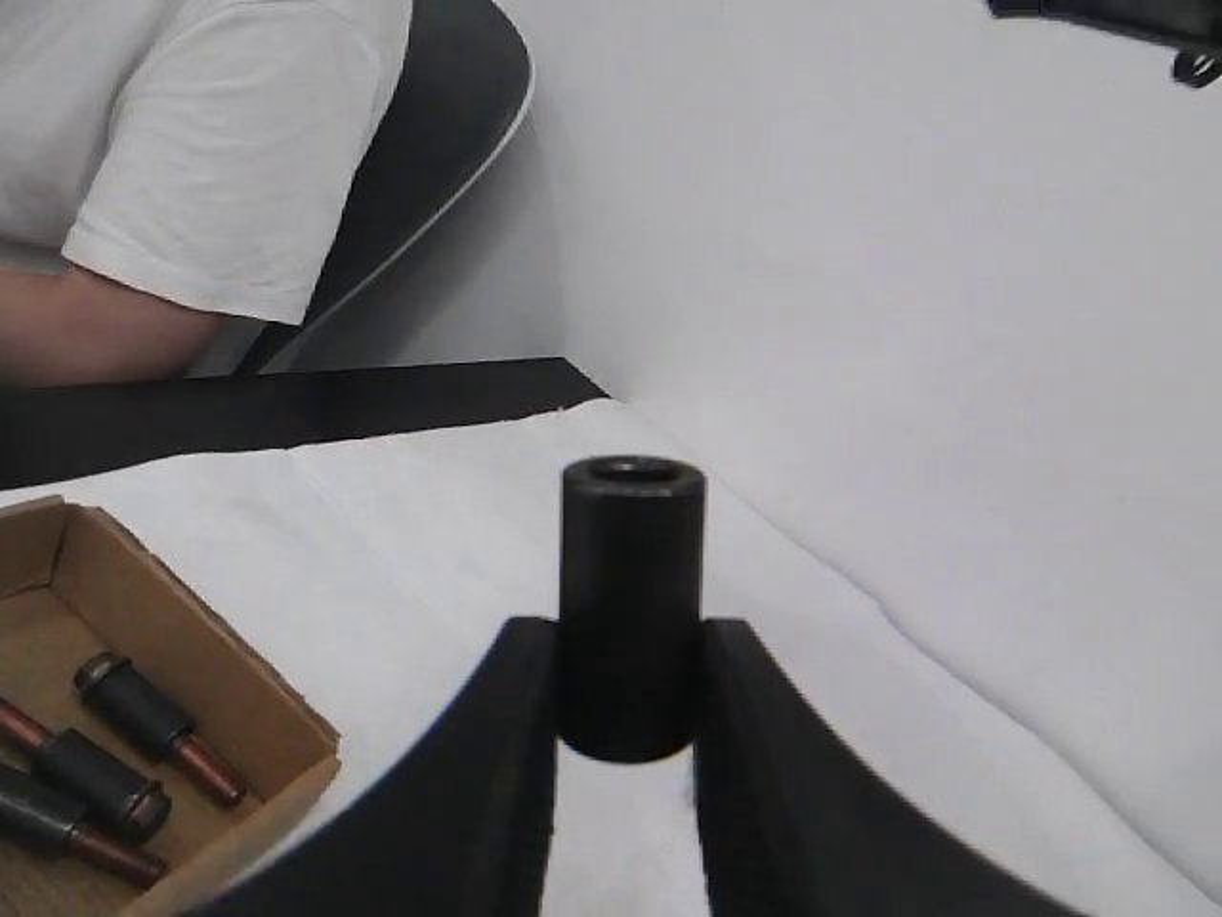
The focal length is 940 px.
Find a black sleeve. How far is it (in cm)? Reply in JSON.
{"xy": [631, 602], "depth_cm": 10.7}
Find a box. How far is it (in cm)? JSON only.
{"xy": [212, 660], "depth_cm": 34.9}
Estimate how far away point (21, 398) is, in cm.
46.4
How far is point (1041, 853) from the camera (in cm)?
57.8
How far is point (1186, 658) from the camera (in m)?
0.64
